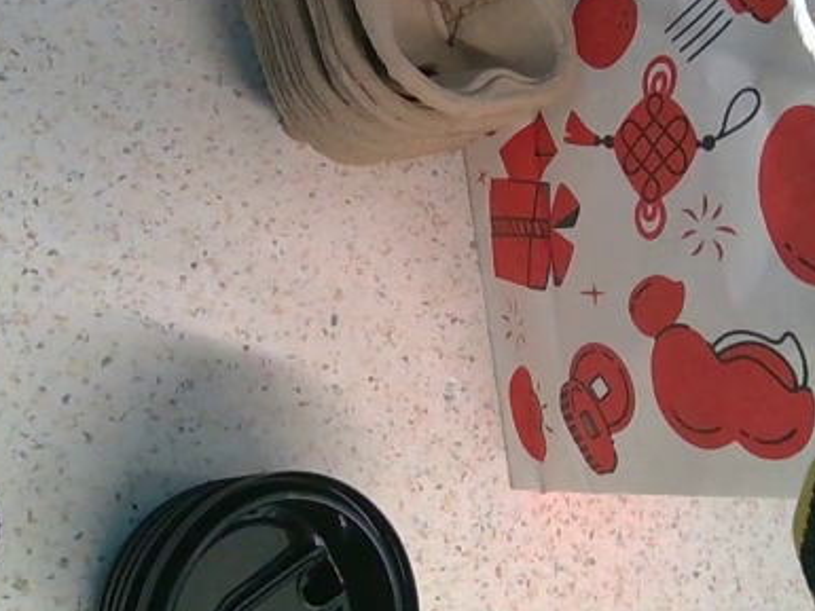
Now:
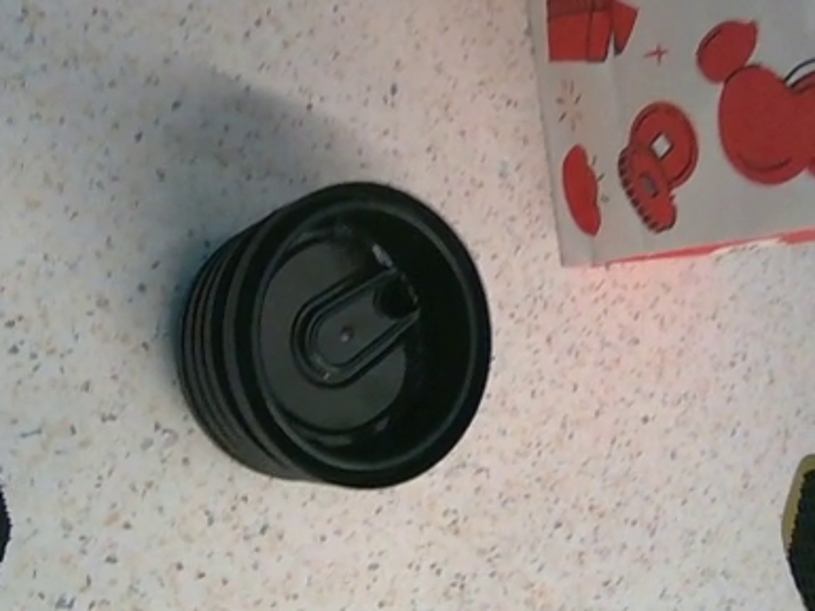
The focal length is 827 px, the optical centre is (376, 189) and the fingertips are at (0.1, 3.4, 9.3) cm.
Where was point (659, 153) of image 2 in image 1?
[598, 394]
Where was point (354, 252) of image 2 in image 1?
[282, 531]
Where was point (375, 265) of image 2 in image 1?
[303, 544]
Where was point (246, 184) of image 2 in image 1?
[178, 438]
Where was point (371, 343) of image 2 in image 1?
out of view
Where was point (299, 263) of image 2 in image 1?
[222, 549]
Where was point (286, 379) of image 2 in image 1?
out of view
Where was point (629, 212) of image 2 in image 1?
[573, 447]
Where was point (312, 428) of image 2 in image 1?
out of view
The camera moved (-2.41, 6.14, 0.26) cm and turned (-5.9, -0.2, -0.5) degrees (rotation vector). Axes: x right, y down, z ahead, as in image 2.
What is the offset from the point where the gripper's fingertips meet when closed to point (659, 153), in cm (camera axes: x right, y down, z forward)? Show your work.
Same point in image 1: (598, 394)
Lens distortion: small
With the camera's turn undone = (598, 394) rotated by (5.9, 0.2, 0.5) degrees = (595, 308)
Shift in y = 308 − 153 = 155 px
Pixels from centre = 308 − 189 = 119 px
Depth = (focal length × move down − pixels from centre × move ahead) ÷ shift = (827 × 6.14 − 119 × 0.26) ÷ 155 = (5077.78 − 30.94) ÷ 155 = 5046.84 ÷ 155 = 32.6 cm
Right of the camera = (x − centre x) × depth ÷ focal length = (659 − 376) × 32.6 ÷ 827 = 11.2 cm
Down from the camera = (y − centre y) × depth ÷ focal length = (153 − 189) × 32.6 ÷ 827 = -1.4 cm
Offset = (right, down, depth) − fingertips = (11.2, -1.4, 32.6) − (0.1, 3.4, 9.3) = (11.1, -4.8, 23.3) cm
Is that point where the fingertips would close? no
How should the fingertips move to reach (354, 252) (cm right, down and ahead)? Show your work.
Same point in image 1: (282, 531)
Lens distortion: small
With the camera's turn undone = (282, 531) rotated by (5.9, 0.2, 0.5) degrees = (286, 434)
Shift in y = 434 − 252 = 182 px
Pixels from centre = 434 − 189 = 245 px
Depth = (focal length × move down − pixels from centre × move ahead) ÷ shift = (827 × 6.14 − 245 × 0.26) ÷ 182 = (5077.78 − 63.7) ÷ 182 = 5014.08 ÷ 182 = 27.5 cm
Right of the camera = (x − centre x) × depth ÷ focal length = (354 − 376) × 27.5 ÷ 827 = -0.7 cm
Down from the camera = (y − centre y) × depth ÷ focal length = (252 − 189) × 27.5 ÷ 827 = 2.1 cm
Offset = (right, down, depth) − fingertips = (-0.7, 2.1, 27.5) − (0.1, 3.4, 9.3) = (-0.8, -1.3, 18.2) cm
Is that point where the fingertips would close? no
